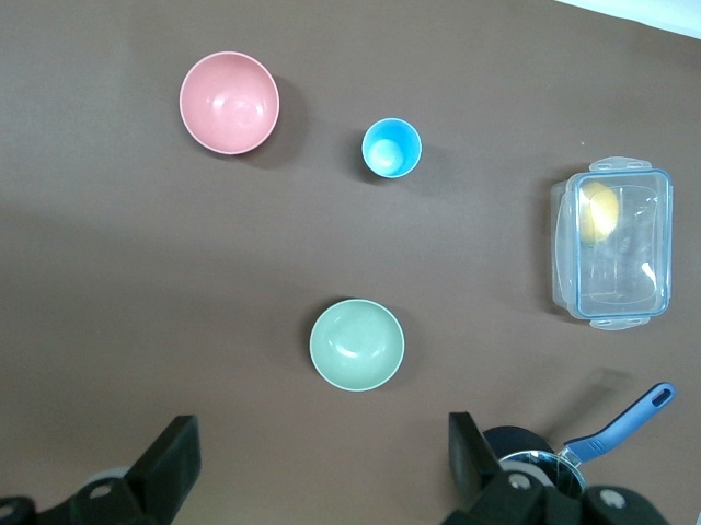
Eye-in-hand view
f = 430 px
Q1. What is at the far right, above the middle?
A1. It is a clear plastic container with a light-blue rimmed lid and something yellow inside.

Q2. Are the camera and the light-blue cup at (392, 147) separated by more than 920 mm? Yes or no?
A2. no

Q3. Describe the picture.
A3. Seen from above, a pink bowl, a blue cup, a green bowl, a clear lidded container and a blue-handled pan sit on a grey-brown surface, with dark gripper fingers at the bottom edge.

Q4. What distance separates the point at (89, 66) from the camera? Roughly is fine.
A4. 612 mm

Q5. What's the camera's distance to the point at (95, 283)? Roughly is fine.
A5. 643 mm

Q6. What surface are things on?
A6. They are on a plain, smooth grey-brown surface.

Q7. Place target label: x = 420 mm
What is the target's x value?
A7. 420 mm

